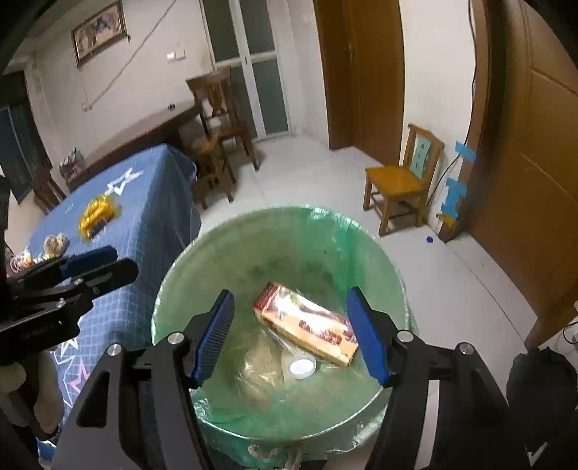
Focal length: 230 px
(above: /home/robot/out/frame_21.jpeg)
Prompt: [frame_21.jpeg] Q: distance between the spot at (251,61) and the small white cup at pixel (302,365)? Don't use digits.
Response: Two thousand three hundred eighty-eight millimetres.

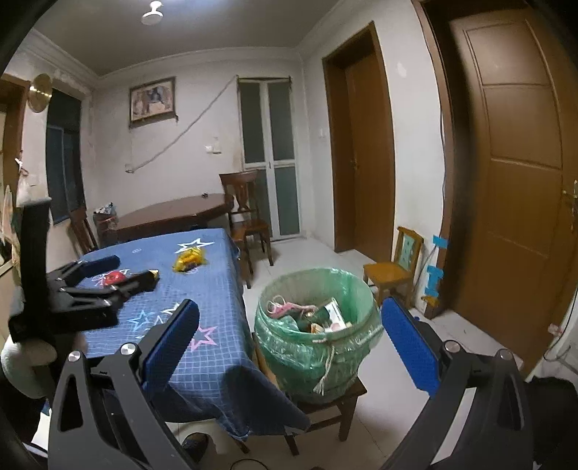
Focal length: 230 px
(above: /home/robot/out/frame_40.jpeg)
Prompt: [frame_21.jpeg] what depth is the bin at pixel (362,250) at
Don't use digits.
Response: Two hundred eighteen millimetres.

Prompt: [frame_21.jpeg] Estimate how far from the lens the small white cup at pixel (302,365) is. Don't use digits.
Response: Two hundred thirty-two millimetres.

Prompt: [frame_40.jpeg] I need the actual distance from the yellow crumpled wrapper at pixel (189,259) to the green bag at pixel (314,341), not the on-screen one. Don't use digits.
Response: Four hundred twenty-two millimetres.

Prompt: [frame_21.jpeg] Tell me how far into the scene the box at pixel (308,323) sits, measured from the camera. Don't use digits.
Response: Two hundred fifty-five millimetres.

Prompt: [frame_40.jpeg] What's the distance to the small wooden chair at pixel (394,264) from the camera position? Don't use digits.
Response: One thousand three hundred eighty-one millimetres.

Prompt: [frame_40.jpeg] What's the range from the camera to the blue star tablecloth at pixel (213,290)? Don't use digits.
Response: Four hundred seventy millimetres.

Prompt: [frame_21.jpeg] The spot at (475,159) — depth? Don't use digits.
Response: Six hundred sixty millimetres.

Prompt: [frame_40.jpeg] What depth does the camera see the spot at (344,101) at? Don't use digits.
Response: One thousand nine hundred eight millimetres.

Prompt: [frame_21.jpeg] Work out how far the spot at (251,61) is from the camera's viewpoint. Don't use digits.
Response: One thousand six hundred eighty-three millimetres.

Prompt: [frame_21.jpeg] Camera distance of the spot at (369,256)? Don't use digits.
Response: Two hundred seven millimetres.

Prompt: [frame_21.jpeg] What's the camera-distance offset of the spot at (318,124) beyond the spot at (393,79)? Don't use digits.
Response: Nine hundred thirty-three millimetres.

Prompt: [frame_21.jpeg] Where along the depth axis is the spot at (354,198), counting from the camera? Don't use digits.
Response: One thousand three hundred seventy-two millimetres.

